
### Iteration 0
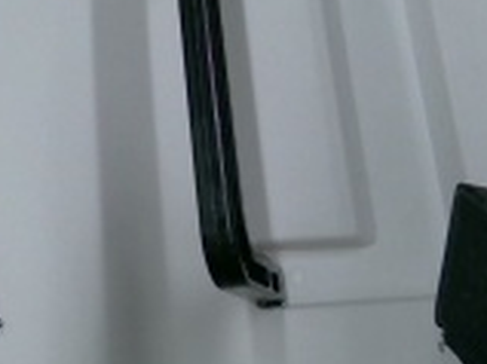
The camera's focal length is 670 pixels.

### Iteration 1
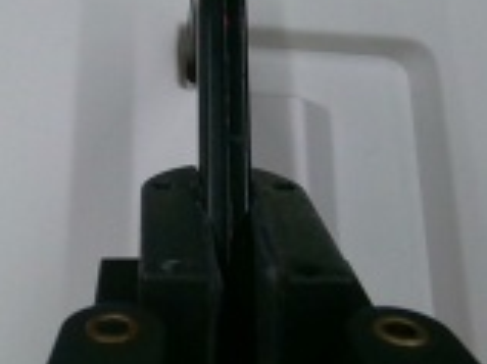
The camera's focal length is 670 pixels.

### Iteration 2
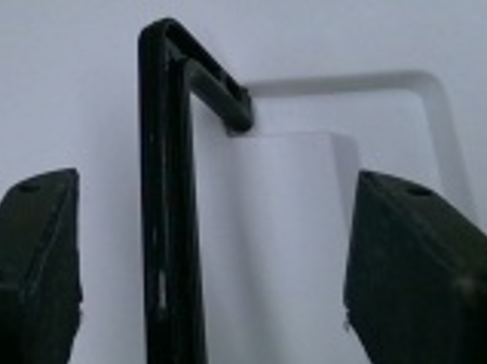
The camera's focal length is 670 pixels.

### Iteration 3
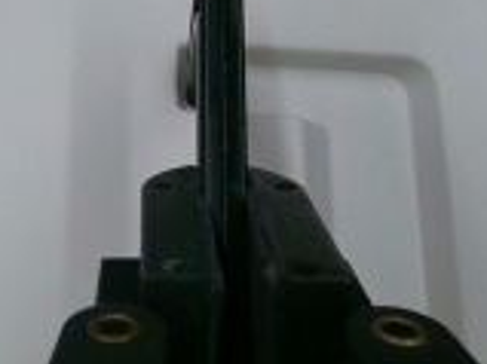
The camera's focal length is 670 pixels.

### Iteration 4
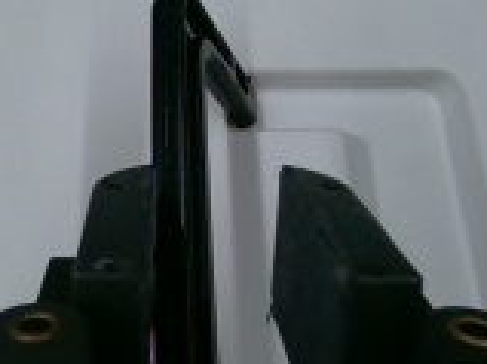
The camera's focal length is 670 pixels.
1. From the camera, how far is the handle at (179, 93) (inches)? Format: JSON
{"value_in": 4.5}
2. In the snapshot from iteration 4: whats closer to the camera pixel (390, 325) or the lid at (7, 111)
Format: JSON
{"value": "pixel (390, 325)"}
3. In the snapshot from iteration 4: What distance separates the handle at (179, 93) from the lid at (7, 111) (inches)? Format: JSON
{"value_in": 2.7}
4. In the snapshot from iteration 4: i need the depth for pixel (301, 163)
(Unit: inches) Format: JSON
{"value_in": 6.5}
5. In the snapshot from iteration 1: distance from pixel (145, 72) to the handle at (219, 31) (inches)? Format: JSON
{"value_in": 2.5}
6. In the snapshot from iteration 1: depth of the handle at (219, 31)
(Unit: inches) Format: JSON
{"value_in": 4.6}
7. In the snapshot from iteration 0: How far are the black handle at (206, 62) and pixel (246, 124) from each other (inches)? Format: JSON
{"value_in": 1.8}
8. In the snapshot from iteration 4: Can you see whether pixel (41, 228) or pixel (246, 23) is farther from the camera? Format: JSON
{"value": "pixel (246, 23)"}
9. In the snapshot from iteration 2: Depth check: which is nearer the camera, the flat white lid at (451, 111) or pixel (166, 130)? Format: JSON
{"value": "pixel (166, 130)"}
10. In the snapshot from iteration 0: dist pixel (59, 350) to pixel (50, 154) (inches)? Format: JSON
{"value_in": 1.8}
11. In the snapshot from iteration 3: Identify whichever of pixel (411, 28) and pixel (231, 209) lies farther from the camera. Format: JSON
{"value": "pixel (411, 28)"}
